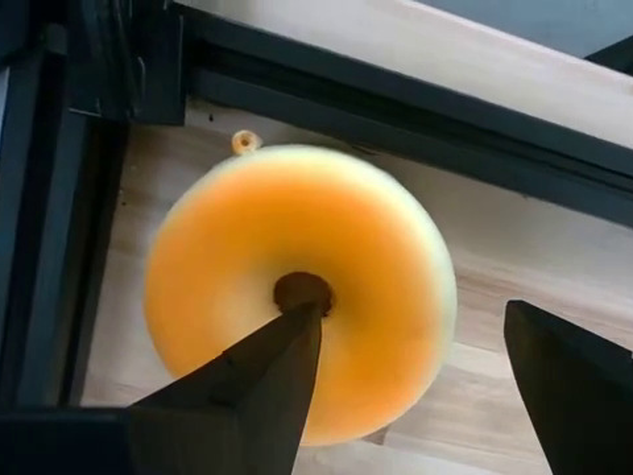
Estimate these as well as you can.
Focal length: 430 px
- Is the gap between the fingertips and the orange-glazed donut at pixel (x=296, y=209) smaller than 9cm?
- yes
